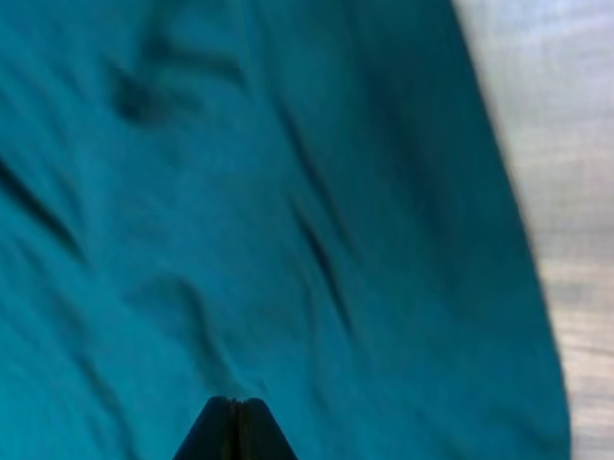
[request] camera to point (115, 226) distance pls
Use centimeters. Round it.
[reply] 20 cm.
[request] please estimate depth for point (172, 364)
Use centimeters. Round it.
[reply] 23 cm.
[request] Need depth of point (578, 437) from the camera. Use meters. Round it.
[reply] 0.21 m.
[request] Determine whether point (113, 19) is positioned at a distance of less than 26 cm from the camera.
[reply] Yep.
